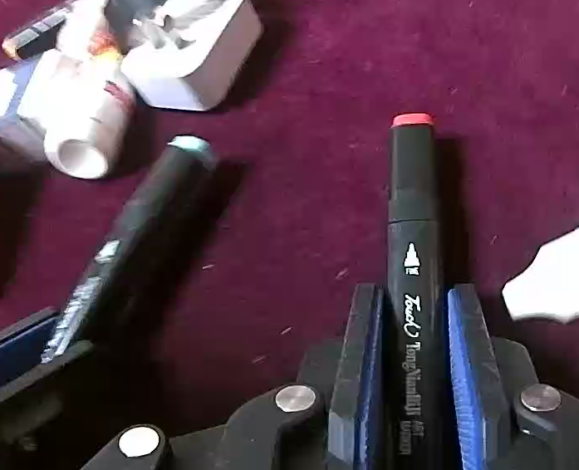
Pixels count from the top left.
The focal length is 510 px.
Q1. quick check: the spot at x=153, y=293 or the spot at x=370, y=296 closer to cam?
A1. The spot at x=370, y=296.

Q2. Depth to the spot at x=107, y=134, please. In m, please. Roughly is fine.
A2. 0.19 metres.

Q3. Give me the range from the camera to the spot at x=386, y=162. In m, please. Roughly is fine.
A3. 0.16 metres.

